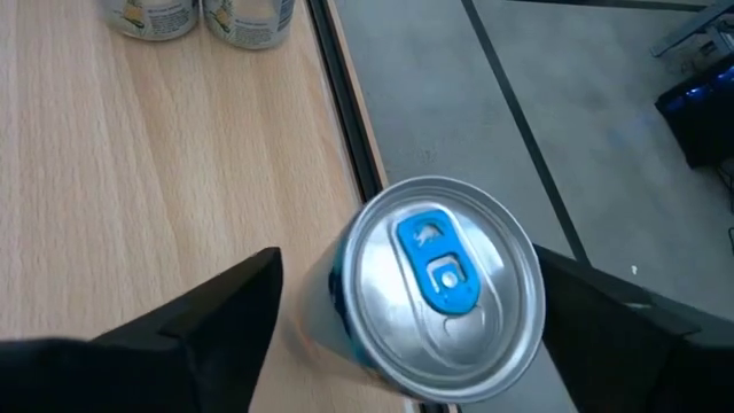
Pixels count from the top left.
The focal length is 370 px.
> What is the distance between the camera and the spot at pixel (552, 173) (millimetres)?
In this image, the depth of the spot at pixel (552, 173) is roughly 1688 millimetres.
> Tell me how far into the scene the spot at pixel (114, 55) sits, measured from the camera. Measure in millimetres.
The spot at pixel (114, 55) sits 217 millimetres from the camera.
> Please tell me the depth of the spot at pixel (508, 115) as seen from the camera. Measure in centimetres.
The camera sees the spot at pixel (508, 115) at a depth of 173 centimetres.
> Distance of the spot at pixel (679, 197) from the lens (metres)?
The estimated depth of the spot at pixel (679, 197) from the camera is 1.93 metres.
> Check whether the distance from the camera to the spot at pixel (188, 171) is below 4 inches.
no
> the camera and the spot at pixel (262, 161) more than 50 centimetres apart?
no
